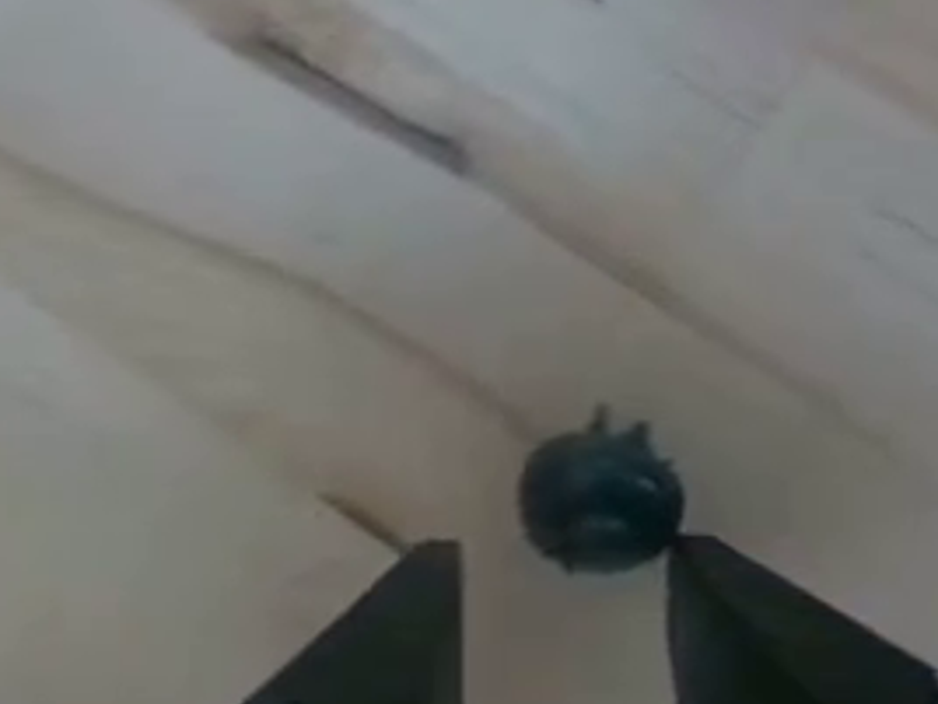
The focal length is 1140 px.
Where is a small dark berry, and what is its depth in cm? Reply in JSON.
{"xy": [600, 492], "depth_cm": 11.0}
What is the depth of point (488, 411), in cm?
11.6
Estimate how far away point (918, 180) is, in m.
0.11
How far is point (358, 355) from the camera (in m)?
0.12
